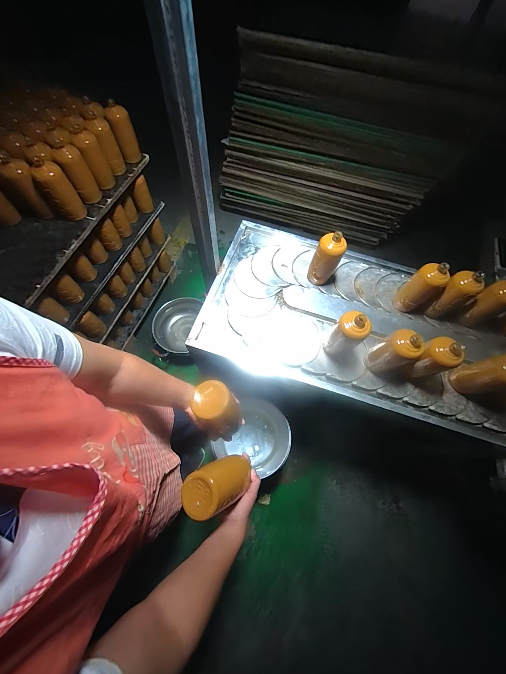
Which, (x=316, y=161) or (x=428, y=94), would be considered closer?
(x=428, y=94)

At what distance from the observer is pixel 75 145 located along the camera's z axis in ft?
2.502

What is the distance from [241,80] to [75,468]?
1.589 meters

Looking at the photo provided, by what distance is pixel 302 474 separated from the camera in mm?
1201

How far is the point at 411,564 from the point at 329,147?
203.1cm

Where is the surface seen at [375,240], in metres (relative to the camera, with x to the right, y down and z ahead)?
(0.845, -0.669, 1.662)

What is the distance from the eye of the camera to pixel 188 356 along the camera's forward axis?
48.97 inches

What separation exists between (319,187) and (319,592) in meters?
2.061

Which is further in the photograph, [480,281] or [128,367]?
[480,281]

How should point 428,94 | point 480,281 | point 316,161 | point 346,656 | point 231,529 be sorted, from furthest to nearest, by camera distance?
1. point 316,161
2. point 428,94
3. point 346,656
4. point 480,281
5. point 231,529

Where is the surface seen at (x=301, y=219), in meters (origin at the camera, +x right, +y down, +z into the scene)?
(0.347, -0.834, 1.705)

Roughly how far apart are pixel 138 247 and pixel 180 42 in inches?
36.33

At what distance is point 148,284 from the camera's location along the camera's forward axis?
1414 mm

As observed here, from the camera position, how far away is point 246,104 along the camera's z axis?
1190 mm

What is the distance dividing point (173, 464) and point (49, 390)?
1.671 feet

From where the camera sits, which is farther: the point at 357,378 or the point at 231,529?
the point at 357,378

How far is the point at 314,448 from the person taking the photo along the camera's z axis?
124.0 cm

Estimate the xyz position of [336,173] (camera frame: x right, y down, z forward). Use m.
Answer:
(0.481, -0.940, 1.386)

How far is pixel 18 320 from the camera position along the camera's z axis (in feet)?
0.725

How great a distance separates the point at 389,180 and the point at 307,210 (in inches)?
19.37

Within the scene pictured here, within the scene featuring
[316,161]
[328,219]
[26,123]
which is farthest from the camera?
[328,219]

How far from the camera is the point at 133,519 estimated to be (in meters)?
0.222

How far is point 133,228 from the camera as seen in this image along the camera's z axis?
108.2cm
